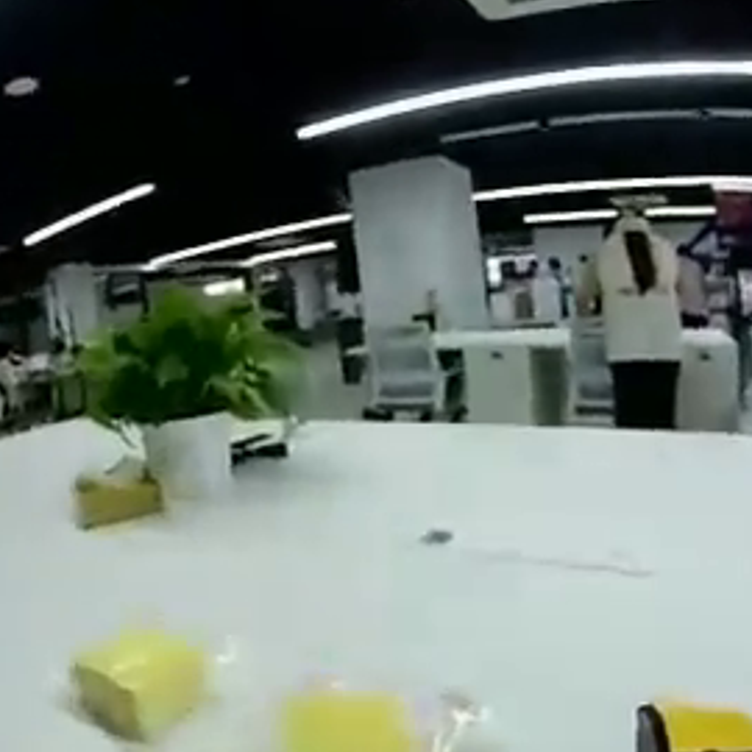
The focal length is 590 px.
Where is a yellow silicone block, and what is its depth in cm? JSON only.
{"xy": [140, 683], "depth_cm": 37.1}
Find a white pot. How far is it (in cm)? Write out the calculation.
Pixel: (182, 452)
Opposite edges: (149, 466), (229, 454)
Size in the image = sqrt((229 - 149)^2 + (466 - 454)^2) = 81 px
Actual size ≈ 12.7 cm
Distance from the camera = focal length * actual size / size in the image = 590 * 12.7 / 81 = 92.5 cm
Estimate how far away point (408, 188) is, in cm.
514.5
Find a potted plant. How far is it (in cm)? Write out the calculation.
Pixel: (190, 369)
Opposite edges: (139, 433), (261, 319)
Size in the image = sqrt((261 - 139)^2 + (433 - 319)^2) = 167 px
Actual size ≈ 26.3 cm
Distance from the camera = focal length * actual size / size in the image = 590 * 26.3 / 167 = 92.9 cm
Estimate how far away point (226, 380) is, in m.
0.873
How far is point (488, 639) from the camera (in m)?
0.444
